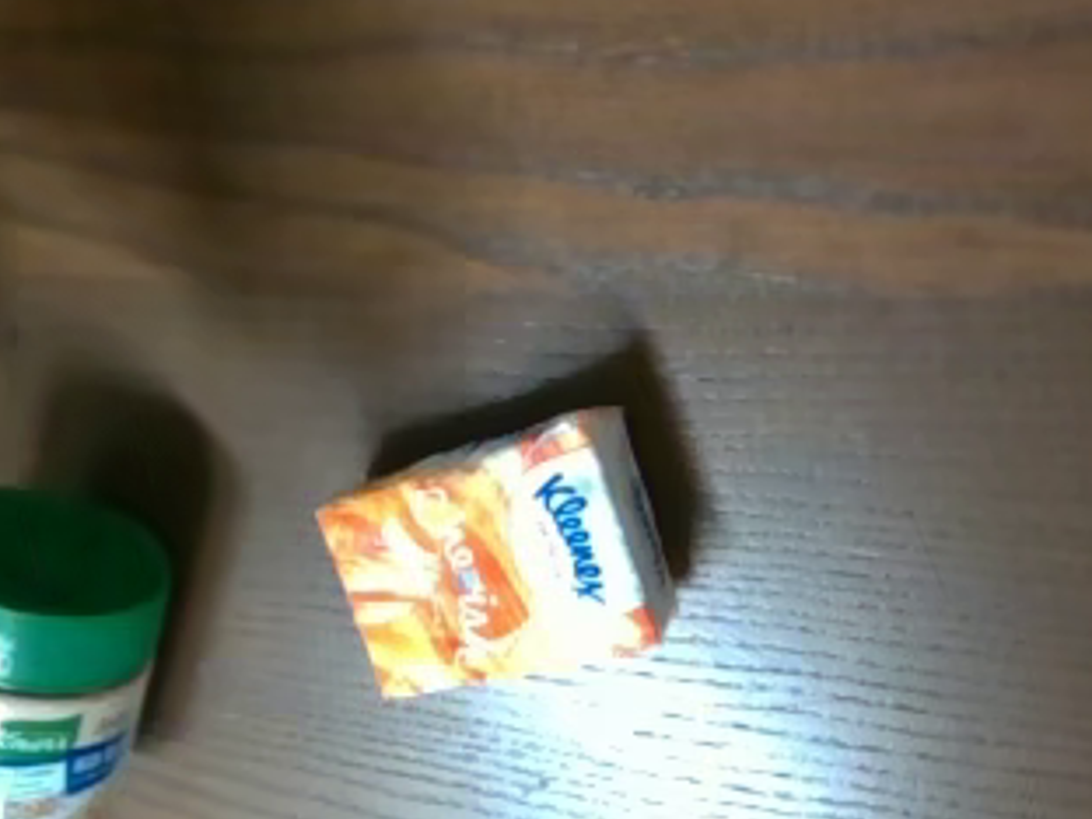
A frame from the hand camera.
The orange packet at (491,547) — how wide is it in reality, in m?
approximately 0.051 m

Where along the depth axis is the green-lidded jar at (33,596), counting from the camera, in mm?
approximately 279 mm

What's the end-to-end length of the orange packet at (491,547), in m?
approximately 0.075 m

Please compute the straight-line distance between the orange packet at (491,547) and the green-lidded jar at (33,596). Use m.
approximately 0.116 m

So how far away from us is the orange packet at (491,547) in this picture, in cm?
approximately 25.0 cm

